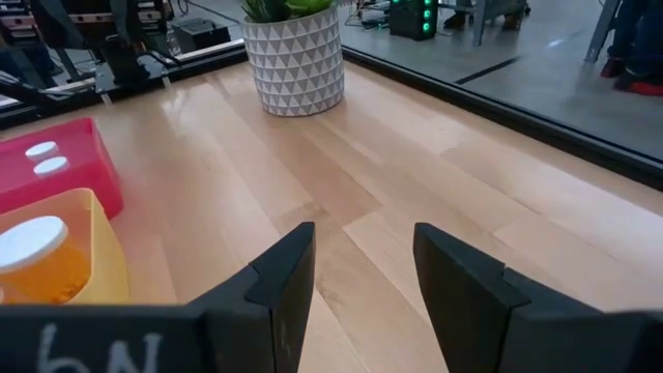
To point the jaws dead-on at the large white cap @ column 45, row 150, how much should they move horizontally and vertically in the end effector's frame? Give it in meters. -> left by 0.297 m, down by 0.028 m
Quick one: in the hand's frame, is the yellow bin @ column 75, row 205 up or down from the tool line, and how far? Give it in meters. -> down by 0.053 m
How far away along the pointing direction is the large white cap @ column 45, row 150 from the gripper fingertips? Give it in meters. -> approximately 0.226 m
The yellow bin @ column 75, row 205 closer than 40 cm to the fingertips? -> yes
